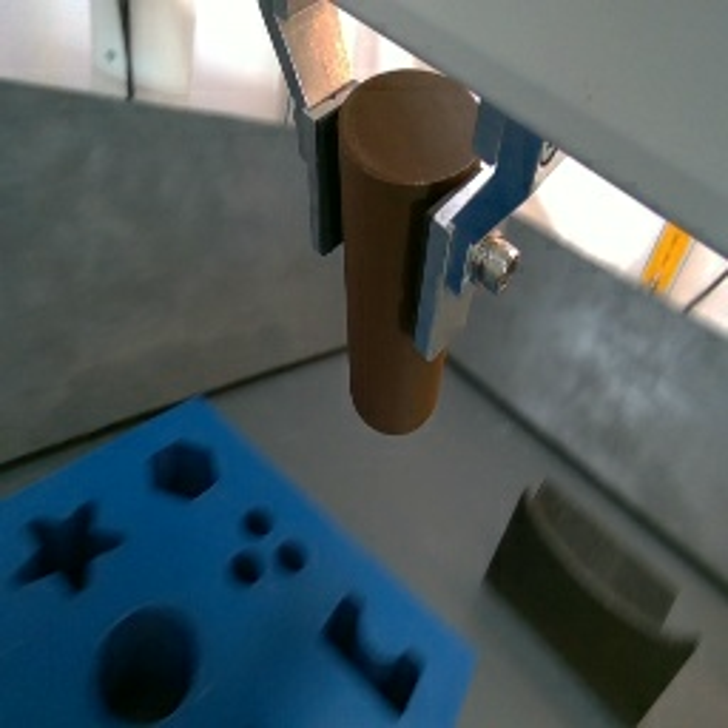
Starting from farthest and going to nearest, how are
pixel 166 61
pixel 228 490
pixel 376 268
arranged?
pixel 166 61 > pixel 228 490 > pixel 376 268

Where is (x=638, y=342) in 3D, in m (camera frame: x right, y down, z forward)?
(0.349, -0.023, 0.544)

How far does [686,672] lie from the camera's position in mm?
357

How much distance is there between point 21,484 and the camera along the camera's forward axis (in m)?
0.30

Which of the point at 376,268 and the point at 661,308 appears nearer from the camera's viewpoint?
the point at 376,268

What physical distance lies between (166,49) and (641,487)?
0.65 m

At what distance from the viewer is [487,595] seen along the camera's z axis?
352 mm

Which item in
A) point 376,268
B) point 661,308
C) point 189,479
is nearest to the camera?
point 376,268

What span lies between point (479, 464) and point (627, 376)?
0.713 ft

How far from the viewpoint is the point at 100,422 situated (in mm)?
344

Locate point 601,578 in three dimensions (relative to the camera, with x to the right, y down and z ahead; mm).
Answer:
(212, 137, 381)

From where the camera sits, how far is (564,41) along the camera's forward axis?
0.197 feet

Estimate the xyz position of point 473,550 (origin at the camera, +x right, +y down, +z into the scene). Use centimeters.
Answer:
(10.2, 11.8, 38.3)

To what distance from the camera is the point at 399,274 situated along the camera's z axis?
130 millimetres

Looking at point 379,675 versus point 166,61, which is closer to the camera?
point 379,675

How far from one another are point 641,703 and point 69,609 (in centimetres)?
34.8

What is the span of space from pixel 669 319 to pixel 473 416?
260mm

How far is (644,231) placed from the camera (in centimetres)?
65.4

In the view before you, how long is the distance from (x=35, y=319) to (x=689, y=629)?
57.0 centimetres

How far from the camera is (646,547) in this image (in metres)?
0.46

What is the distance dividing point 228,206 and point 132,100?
0.349 ft

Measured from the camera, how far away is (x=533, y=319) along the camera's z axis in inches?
23.30

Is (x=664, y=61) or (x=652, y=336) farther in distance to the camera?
(x=652, y=336)
